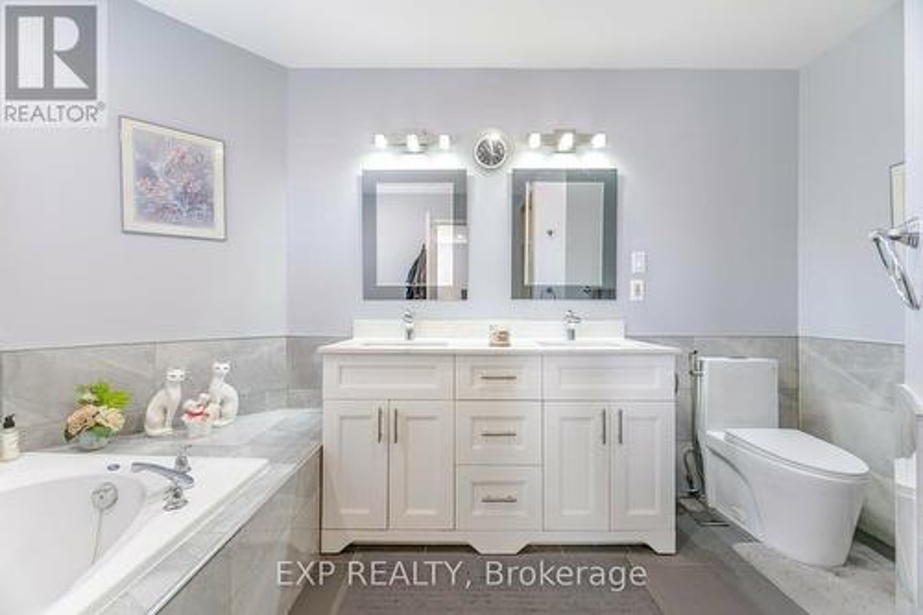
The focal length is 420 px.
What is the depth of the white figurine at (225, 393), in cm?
212.3
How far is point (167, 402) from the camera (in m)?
1.955
